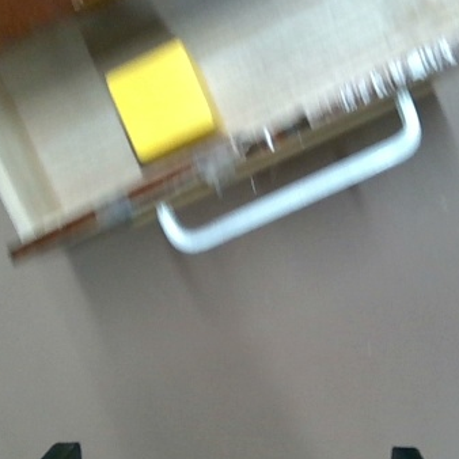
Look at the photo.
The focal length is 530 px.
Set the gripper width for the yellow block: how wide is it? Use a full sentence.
The real-world width of the yellow block is close to 5.0 cm.
